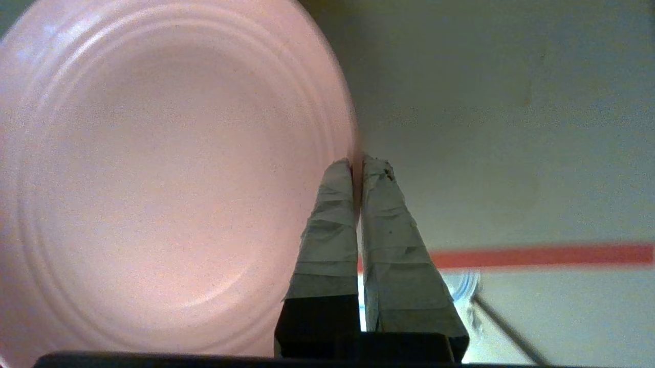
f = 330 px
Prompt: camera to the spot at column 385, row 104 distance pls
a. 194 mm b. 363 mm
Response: b

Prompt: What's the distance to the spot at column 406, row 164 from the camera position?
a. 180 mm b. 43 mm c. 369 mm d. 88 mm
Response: c

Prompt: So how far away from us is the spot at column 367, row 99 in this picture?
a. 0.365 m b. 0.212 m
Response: a

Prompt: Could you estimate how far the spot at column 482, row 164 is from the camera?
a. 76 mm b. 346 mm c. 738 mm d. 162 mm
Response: b

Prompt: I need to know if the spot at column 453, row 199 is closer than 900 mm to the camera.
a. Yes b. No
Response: a

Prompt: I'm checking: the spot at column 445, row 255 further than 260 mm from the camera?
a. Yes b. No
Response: a

